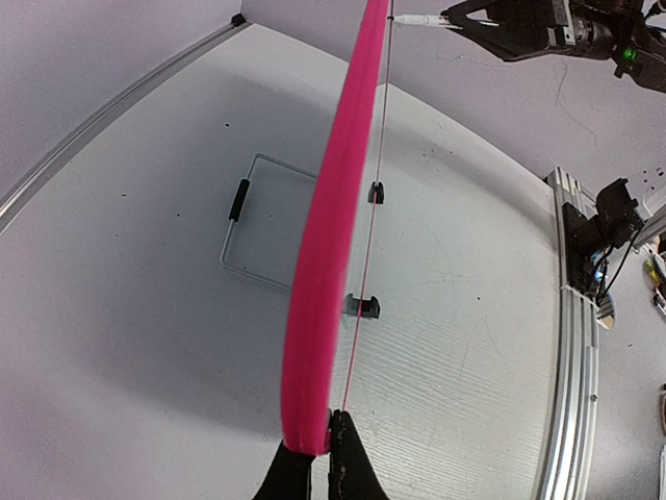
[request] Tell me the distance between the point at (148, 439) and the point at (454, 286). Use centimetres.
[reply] The distance separating the point at (148, 439) and the point at (454, 286) is roughly 37.9 centimetres.
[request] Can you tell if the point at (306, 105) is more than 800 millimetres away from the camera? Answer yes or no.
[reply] No.
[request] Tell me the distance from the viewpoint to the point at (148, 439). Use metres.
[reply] In camera coordinates, the point at (148, 439) has a depth of 0.249 metres.
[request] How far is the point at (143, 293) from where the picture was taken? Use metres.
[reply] The depth of the point at (143, 293) is 0.312 metres.
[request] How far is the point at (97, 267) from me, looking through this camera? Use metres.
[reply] Relative to the camera, the point at (97, 267) sits at a depth of 0.308 metres.
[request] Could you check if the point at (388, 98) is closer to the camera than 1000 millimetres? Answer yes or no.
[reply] Yes.
